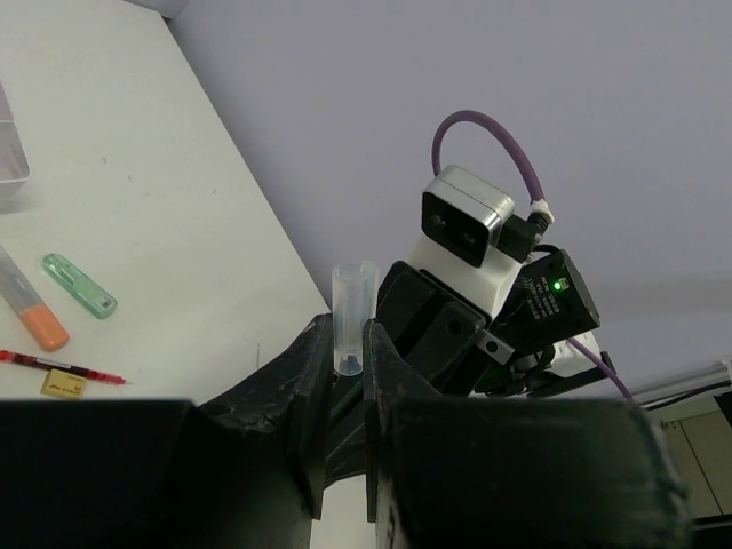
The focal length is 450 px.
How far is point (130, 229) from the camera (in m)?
0.570
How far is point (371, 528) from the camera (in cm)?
69.7
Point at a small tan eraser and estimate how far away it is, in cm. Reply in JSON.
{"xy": [66, 386], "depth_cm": 42.1}
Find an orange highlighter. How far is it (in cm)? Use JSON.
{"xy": [44, 326], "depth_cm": 42.3}
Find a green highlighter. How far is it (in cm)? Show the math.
Location: (87, 292)
Edge pixels: (45, 256), (111, 312)
Span in the image = sqrt((111 - 45)**2 + (312 - 256)**2) = 87 px
Real span ~ 8.6 cm
Distance from the camera = focal length * real span / span in the image = 450 * 8.6 / 87 = 44.5 cm
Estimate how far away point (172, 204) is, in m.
0.646
